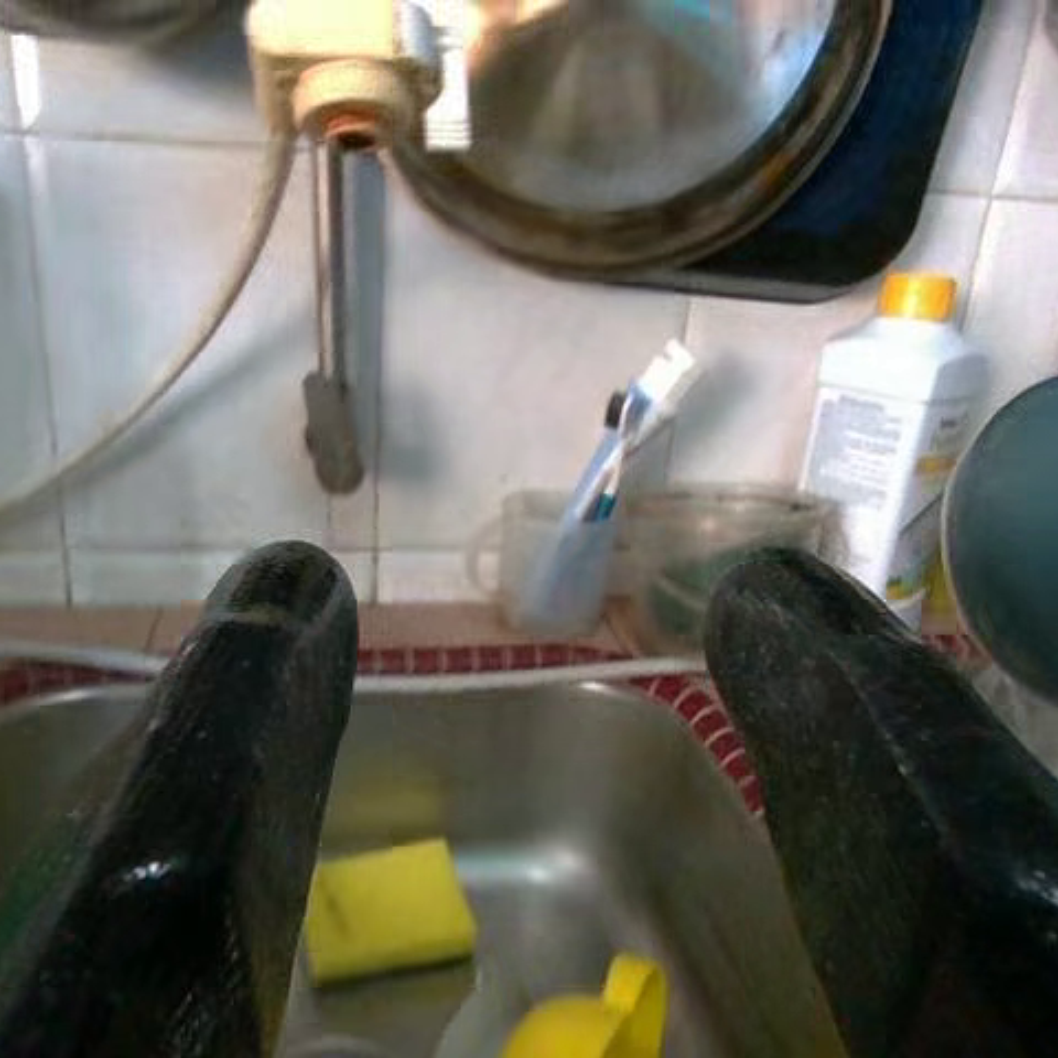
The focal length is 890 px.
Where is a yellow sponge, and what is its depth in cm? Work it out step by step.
Position in the image: (386, 909)
Edge pixels: (374, 854), (396, 968)
Size in the image = √((396 - 374)² + (968 - 854)²) = 116 px
Real size ≈ 6.5 cm
Depth = focal length · real size / size in the image = 890 · 6.5 / 116 = 49.9 cm
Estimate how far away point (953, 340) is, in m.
0.489
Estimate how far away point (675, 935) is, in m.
0.467
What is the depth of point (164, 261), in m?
0.482
